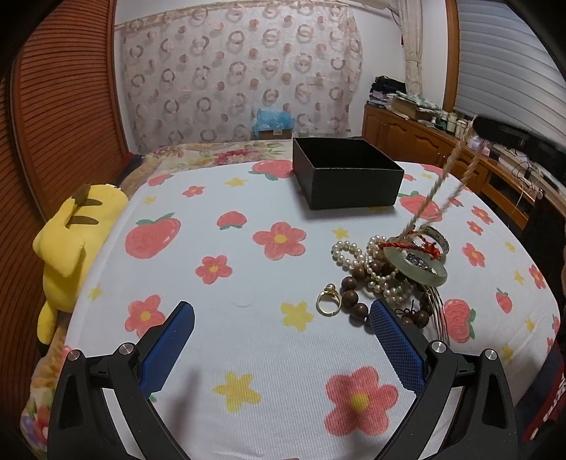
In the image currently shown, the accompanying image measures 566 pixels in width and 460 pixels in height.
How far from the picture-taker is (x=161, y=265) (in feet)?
0.659

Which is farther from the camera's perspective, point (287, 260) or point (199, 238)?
point (199, 238)

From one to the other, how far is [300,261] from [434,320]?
141 millimetres

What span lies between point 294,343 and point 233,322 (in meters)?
0.050

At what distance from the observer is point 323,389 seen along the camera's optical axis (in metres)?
0.121

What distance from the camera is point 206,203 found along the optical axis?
283mm

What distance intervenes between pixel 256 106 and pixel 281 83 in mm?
335

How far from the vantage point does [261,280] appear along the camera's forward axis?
190 mm

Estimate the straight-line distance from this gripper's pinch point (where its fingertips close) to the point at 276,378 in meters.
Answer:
0.060

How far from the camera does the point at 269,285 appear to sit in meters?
0.187

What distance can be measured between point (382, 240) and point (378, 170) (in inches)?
3.41

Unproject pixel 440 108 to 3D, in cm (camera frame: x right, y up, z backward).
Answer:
(134.8, 112.9, -123.4)

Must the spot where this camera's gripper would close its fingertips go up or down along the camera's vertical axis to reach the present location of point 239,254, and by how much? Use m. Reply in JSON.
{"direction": "up", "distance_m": 0.021}

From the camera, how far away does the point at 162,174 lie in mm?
920

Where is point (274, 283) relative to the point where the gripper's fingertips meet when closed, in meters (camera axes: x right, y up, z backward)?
(-0.007, -0.003, -0.057)

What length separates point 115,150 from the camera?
84.1 centimetres

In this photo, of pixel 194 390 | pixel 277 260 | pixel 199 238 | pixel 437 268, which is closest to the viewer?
pixel 194 390

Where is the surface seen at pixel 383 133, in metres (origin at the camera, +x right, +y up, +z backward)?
(0.968, 1.035, -1.753)

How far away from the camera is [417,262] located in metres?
0.152

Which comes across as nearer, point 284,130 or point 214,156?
point 214,156

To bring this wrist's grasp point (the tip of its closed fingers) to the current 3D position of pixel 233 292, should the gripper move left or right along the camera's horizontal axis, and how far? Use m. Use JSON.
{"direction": "left", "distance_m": 0.042}

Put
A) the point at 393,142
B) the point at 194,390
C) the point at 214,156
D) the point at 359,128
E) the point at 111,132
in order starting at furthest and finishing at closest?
the point at 359,128, the point at 393,142, the point at 214,156, the point at 111,132, the point at 194,390

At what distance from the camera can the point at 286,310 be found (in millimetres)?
168

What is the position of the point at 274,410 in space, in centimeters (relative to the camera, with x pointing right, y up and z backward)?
(-0.5, -11.0, -11.0)

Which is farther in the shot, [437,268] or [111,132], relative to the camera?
[111,132]

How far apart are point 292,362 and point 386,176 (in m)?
0.234

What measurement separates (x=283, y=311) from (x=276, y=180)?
0.719 feet
